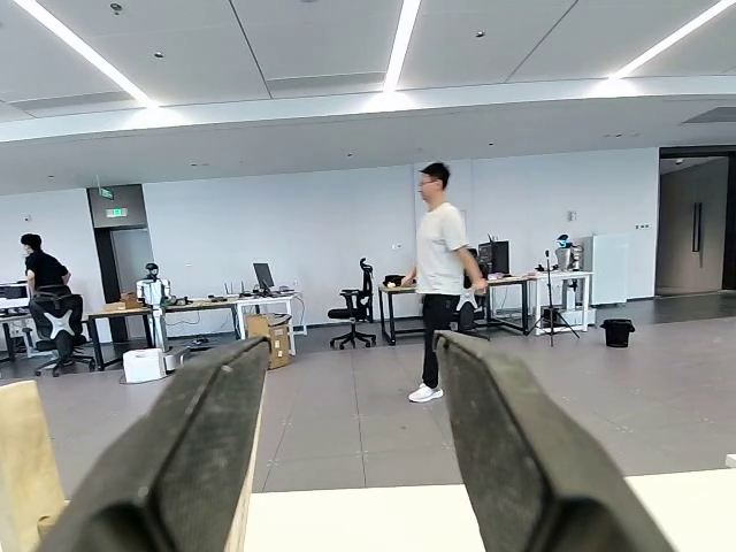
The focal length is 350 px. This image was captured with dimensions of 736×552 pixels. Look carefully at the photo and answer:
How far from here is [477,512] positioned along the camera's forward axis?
0.072m

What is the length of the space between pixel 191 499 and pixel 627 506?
68mm

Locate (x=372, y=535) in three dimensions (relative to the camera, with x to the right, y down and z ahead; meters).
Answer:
(0.011, 0.245, 0.374)

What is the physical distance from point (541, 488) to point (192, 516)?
5.6 centimetres

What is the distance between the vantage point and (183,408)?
0.062 m

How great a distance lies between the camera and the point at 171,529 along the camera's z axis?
54 millimetres

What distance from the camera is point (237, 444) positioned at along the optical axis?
0.074m

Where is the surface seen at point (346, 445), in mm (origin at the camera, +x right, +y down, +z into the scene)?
(-73, 658, 1647)

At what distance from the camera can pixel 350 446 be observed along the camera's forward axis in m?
1.634

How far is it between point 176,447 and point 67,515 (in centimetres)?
1.7

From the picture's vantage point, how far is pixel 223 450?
0.224 feet

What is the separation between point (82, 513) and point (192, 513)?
0.052 feet

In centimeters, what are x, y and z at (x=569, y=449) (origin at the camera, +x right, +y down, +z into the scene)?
(3.5, 2.4, 5.8)

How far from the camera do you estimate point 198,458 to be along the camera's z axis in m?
0.061

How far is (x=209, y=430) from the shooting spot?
0.212 feet

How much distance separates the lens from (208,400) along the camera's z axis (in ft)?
0.215
